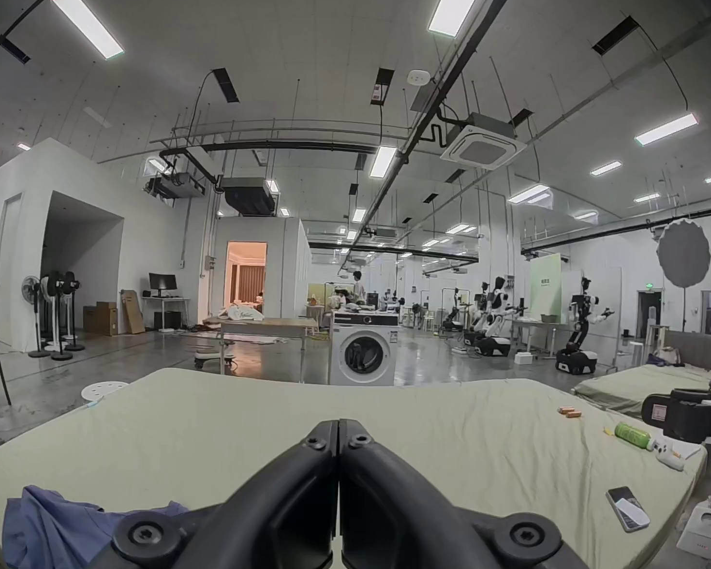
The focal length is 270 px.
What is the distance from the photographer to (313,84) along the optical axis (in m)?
4.788

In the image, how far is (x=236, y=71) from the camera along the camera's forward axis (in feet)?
13.557

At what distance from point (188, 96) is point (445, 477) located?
7451 millimetres

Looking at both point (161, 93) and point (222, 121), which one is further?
point (222, 121)

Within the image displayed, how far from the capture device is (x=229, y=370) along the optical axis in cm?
303.9

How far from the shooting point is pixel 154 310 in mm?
5092

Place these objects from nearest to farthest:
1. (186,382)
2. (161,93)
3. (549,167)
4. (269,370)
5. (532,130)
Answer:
(186,382) < (269,370) < (161,93) < (532,130) < (549,167)

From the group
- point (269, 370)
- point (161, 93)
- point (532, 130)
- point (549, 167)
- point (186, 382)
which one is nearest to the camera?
point (186, 382)

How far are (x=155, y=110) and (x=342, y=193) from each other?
258.68 inches

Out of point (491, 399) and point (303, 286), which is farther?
point (303, 286)

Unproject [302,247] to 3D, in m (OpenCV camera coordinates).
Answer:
(-1.539, -1.072, 7.810)

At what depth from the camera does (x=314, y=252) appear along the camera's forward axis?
9008 mm

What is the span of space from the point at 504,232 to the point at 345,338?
6.937 metres

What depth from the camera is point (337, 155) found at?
7.963 m

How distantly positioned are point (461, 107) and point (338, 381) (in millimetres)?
6038

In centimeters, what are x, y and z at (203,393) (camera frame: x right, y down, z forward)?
(-58.2, 41.7, 89.1)

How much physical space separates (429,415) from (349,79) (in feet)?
19.714

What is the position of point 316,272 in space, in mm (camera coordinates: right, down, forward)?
(-1287, -395, 8911)

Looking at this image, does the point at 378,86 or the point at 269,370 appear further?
the point at 378,86

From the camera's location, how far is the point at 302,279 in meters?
7.897

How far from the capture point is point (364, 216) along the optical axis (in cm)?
872.9

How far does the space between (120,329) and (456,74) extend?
6890mm

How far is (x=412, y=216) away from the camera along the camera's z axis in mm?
9664
